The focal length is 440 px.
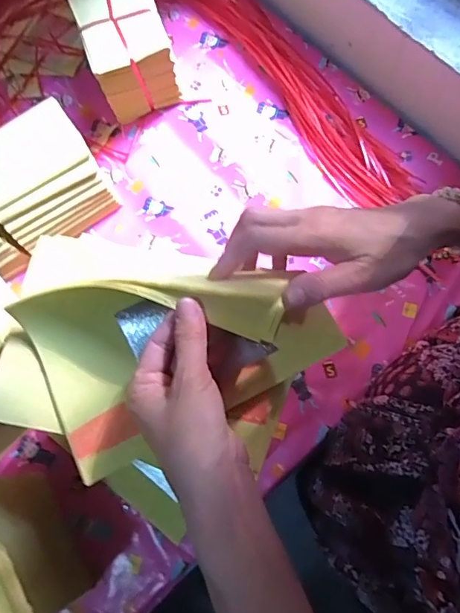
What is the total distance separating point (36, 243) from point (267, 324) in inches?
19.14

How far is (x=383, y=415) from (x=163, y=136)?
55.3 cm

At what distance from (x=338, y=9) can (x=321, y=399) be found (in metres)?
0.59

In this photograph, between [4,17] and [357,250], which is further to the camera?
[4,17]

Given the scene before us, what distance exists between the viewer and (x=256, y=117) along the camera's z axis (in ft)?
2.37

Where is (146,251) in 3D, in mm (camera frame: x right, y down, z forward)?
(-129, -85, 685)

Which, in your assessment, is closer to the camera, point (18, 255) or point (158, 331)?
point (158, 331)

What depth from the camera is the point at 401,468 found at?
0.40 m

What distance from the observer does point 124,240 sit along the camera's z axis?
695 millimetres

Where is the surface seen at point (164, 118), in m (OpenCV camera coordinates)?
(-0.111, -0.320, 0.738)

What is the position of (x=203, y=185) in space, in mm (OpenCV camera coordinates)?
(-43, -195, 704)

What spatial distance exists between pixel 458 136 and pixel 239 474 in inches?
23.59

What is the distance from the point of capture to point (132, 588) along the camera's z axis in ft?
1.93

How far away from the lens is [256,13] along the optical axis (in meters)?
0.76

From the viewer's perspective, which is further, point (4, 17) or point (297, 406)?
point (4, 17)

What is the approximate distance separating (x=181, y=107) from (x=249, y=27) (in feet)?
0.60

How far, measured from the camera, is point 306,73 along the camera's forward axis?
713mm

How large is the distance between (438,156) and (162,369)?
57.7 cm

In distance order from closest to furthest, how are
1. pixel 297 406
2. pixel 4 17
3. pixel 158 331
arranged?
pixel 158 331 < pixel 297 406 < pixel 4 17

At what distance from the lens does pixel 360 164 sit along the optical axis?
671 mm

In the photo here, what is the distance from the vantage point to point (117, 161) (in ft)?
2.38

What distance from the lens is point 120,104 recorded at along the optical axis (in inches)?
27.45

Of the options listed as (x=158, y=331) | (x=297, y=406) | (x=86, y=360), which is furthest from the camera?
(x=297, y=406)
